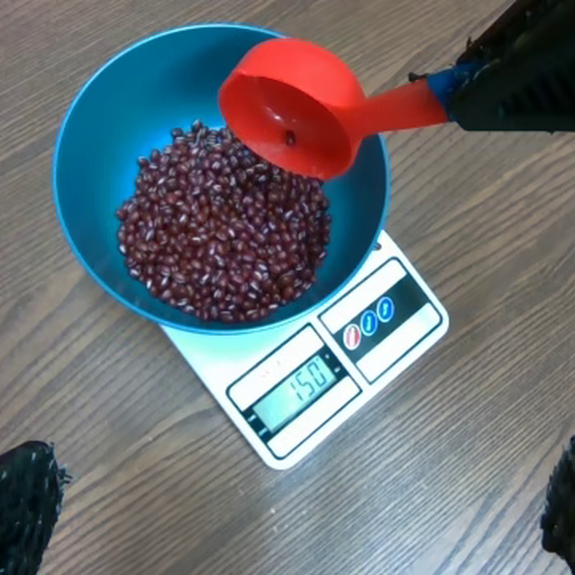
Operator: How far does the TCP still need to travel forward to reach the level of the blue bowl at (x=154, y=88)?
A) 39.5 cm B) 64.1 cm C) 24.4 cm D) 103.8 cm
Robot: C
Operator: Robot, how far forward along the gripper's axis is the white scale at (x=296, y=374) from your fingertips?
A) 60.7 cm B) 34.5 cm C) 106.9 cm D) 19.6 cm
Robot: D
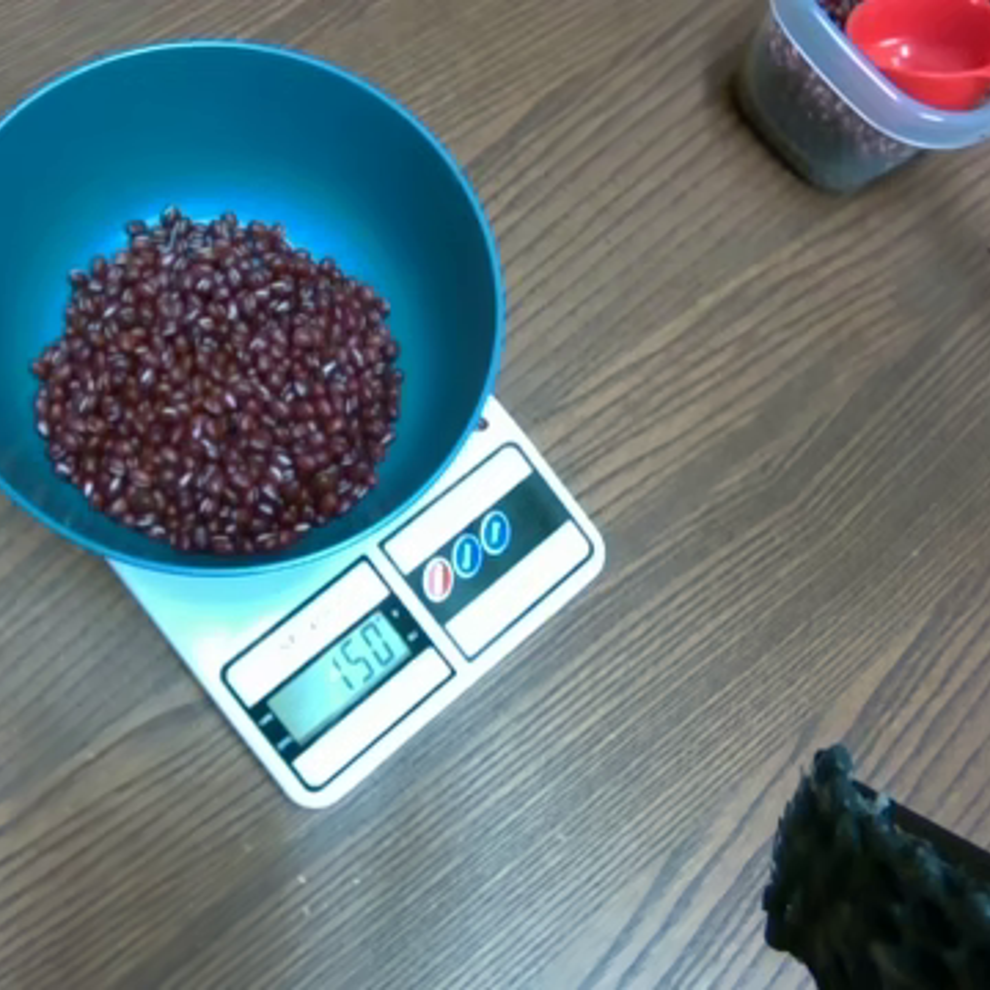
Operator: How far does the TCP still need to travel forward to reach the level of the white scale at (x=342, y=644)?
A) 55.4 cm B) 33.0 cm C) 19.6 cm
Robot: C
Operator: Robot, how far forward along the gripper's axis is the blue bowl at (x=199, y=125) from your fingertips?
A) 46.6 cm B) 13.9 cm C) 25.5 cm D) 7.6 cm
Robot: C
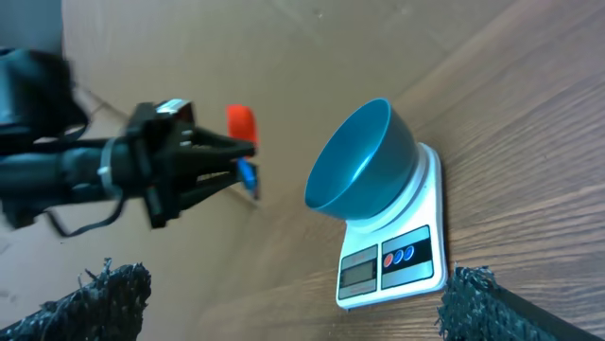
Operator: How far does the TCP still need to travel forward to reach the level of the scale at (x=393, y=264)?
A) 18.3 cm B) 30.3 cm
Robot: A
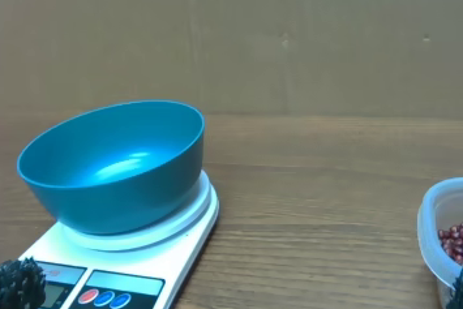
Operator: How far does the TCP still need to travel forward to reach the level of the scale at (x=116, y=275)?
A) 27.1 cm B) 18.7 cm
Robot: B
